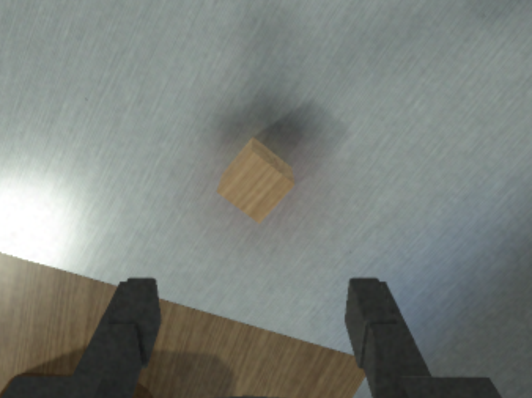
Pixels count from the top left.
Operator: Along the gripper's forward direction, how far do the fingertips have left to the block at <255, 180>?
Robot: Roughly 9.5 centimetres
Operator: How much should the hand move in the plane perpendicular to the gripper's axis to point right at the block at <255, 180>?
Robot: 0.1 centimetres to the right, 0.7 centimetres up
